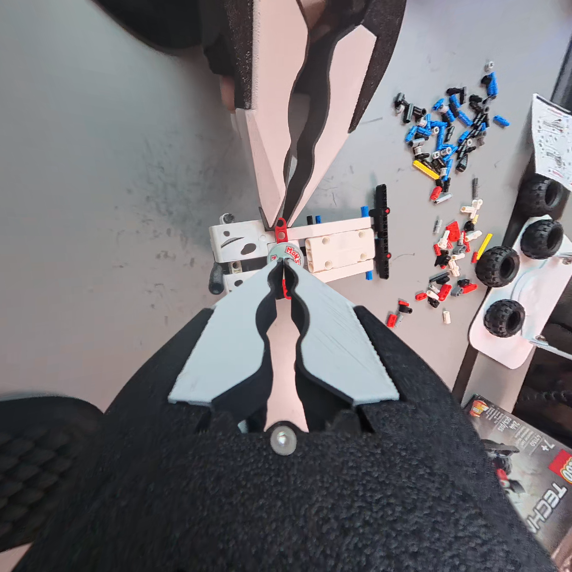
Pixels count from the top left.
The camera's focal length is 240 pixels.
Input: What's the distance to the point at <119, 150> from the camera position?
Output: About 185 millimetres
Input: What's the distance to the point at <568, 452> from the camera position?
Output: About 288 millimetres
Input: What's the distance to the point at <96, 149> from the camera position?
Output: About 180 millimetres
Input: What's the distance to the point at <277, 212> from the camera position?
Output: About 147 millimetres
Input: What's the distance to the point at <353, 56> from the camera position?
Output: About 116 millimetres
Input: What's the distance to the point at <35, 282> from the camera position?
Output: About 184 millimetres
